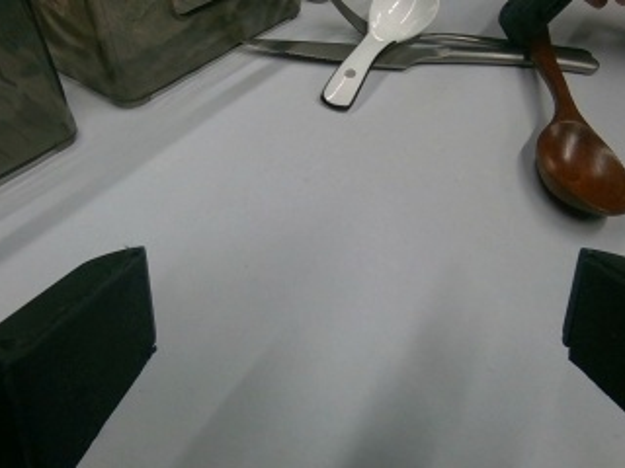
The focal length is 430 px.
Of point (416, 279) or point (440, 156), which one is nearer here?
point (416, 279)

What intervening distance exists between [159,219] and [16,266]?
0.161 ft

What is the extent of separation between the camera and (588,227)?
18.7 cm

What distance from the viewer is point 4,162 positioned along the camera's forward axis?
164mm

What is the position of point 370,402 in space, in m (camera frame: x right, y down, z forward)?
(0.018, 0.052, 0.130)

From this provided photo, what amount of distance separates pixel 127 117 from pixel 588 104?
0.858ft

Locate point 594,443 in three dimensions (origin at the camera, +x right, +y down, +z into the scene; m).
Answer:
(0.087, 0.065, 0.128)

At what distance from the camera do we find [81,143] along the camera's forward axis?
186 millimetres

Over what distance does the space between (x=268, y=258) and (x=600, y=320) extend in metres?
0.108

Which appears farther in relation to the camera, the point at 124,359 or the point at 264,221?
the point at 264,221

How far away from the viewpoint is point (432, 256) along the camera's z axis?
0.549 feet

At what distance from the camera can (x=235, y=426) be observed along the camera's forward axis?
0.122 m

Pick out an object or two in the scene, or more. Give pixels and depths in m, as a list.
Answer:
- brown wooden spoon (583, 164): 0.187 m
- white ceramic spoon (375, 36): 0.246 m

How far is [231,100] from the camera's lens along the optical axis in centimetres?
21.7

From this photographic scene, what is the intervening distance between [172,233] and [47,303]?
0.098m

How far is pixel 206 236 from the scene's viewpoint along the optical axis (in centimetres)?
16.2

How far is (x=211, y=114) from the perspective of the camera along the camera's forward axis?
0.208 m

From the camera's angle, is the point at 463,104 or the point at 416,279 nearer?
the point at 416,279
